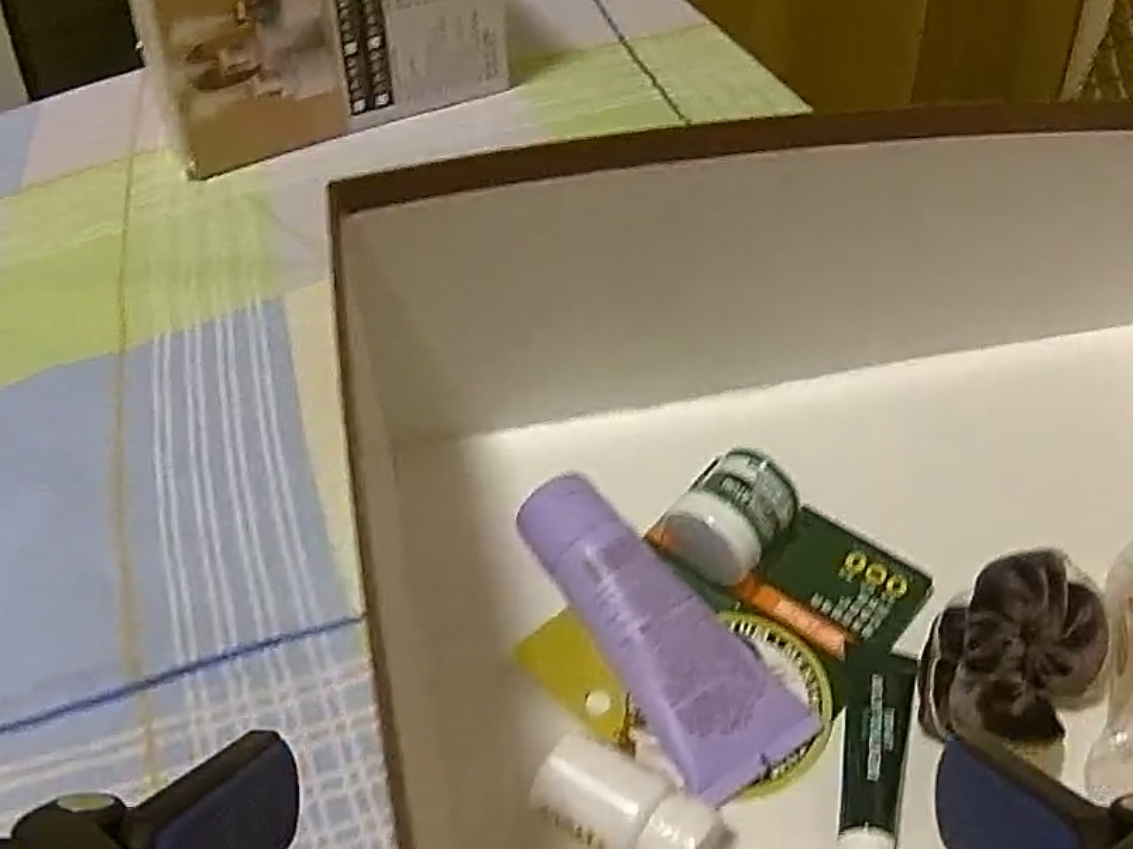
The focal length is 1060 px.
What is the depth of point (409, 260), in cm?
32.7
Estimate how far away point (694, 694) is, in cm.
30.6
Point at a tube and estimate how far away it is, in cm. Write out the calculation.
Pixel: (700, 687)
Opposite edges: (518, 512), (768, 769)
Size in pixels = sqrt((768 - 518)**2 + (769 - 512)**2) = 359 px
True size ~ 11.3 cm
Distance from the camera = focal length * true size / size in pixels = 1060 * 11.3 / 359 = 33.4 cm
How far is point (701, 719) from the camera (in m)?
0.304
